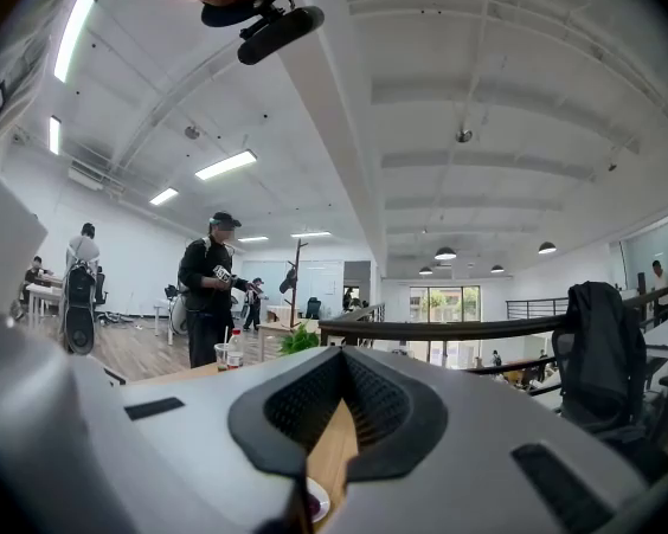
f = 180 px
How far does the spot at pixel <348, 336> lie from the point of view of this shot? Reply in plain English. The estimated depth of the spot at pixel <348, 336> from the camera is 81 cm.
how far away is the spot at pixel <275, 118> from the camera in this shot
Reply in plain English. The depth at the spot at pixel <275, 118> is 212 cm.
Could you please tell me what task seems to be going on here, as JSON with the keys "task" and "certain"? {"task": "a gripper is held above a wooden surface, near a small white dish with something dark in it", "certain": false}
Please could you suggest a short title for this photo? Gripper's View of a Bright Office
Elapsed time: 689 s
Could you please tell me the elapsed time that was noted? 689 s
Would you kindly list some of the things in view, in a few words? People, office chairs, ceiling lights, green plant, railing, windows
